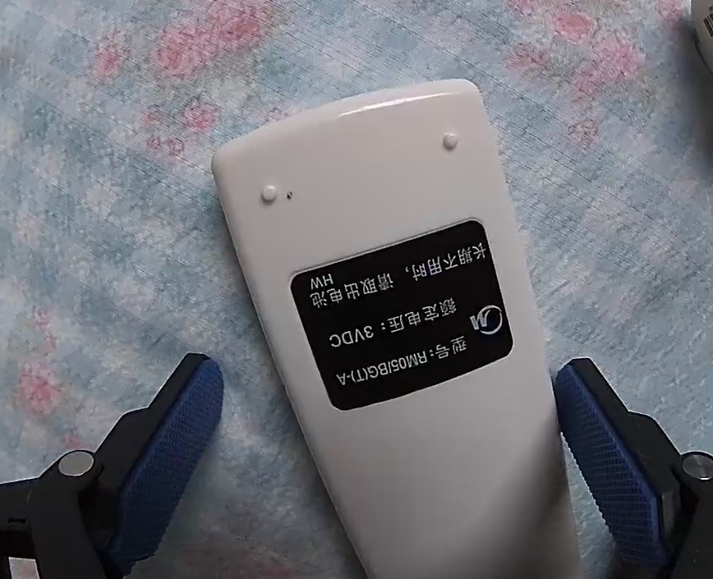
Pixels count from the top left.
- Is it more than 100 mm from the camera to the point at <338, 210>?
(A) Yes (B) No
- A
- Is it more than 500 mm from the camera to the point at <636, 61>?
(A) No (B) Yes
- A
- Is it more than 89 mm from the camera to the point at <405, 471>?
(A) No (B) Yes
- B
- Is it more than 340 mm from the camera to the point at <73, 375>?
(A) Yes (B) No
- B
